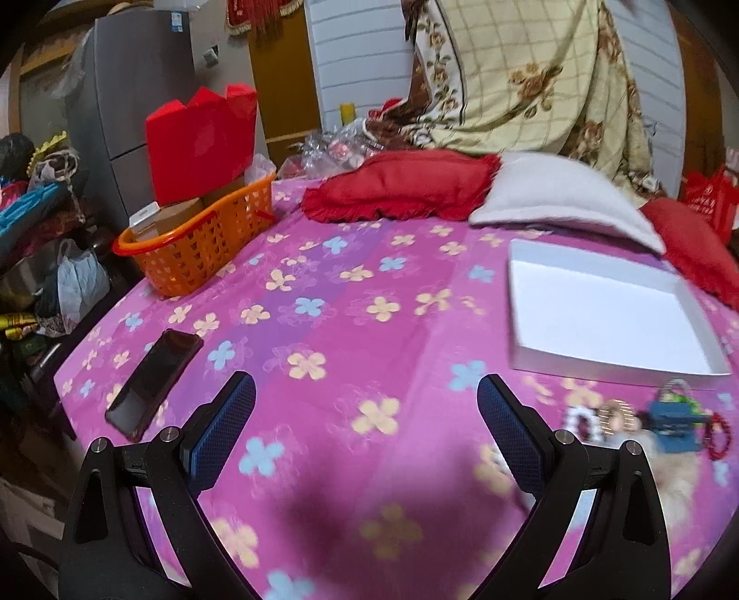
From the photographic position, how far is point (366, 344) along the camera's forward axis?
0.285m

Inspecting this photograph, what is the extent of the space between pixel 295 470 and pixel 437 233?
16.05 inches

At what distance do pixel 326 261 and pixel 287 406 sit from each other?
0.245m

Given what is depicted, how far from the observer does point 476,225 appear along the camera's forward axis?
1.545ft

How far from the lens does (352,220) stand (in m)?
0.530

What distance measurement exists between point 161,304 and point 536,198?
0.670 metres

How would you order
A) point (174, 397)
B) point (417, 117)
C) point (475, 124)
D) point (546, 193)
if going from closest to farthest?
point (174, 397), point (546, 193), point (475, 124), point (417, 117)

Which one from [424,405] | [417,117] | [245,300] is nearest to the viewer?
[424,405]

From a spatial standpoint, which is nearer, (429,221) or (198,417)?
(198,417)

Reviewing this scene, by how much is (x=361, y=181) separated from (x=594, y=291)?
47.6 cm

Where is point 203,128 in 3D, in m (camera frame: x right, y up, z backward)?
(-0.241, 0.258, -0.315)

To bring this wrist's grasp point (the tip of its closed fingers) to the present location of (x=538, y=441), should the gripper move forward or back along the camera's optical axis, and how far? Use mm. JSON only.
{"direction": "back", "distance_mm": 66}

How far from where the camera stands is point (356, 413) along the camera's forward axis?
0.224m

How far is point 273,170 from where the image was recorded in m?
0.486

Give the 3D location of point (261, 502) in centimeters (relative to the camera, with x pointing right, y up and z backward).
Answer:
(-7.8, -15.0, -16.4)

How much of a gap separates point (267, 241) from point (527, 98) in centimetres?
96.0

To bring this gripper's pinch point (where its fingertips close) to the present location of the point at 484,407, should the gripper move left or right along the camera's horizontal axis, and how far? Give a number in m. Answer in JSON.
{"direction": "right", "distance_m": 0.049}

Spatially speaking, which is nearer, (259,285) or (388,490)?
(388,490)

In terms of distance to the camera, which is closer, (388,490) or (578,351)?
(388,490)

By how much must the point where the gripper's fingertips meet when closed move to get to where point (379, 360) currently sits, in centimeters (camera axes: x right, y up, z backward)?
(1.4, -2.1, -13.6)

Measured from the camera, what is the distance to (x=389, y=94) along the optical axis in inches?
38.12

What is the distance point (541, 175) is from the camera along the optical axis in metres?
0.430

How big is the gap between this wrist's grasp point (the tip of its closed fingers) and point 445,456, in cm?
11.4

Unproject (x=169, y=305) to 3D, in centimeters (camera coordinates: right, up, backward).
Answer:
(-31.4, -0.6, -37.8)

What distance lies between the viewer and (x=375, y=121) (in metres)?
0.889

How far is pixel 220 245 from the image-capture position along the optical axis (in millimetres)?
426

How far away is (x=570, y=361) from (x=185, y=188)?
1.784 feet
